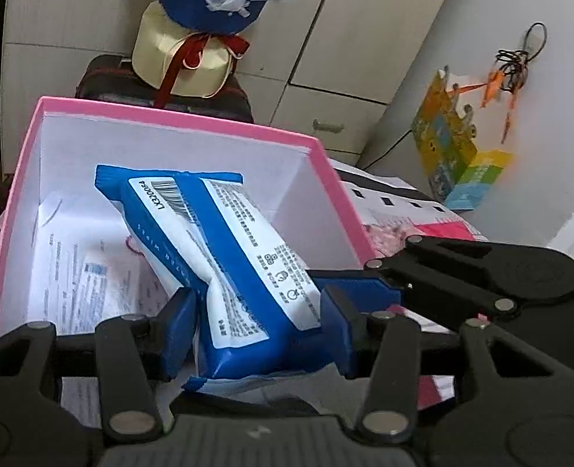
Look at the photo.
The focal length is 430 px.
The surface at (292, 29) — depth?
Options: 37.7 inches | 337.3 inches | 78.2 inches | 162.4 inches
Answer: 37.7 inches
At what distance from the camera does the surface at (563, 59) appear?
Options: 61.7 inches | 28.2 inches
Answer: 28.2 inches
Would the blue packet at (205, 245) be farther from the viewpoint than the surface at (526, 117)?
Options: No | Yes
Answer: No
i need the depth for the surface at (101, 84)
Options: 14.8 inches | 28.7 inches
Answer: 28.7 inches
How far back from the lens is the surface at (425, 11)?
Options: 166.4 inches | 40.1 inches | 19.7 inches | 81.7 inches
Answer: 40.1 inches
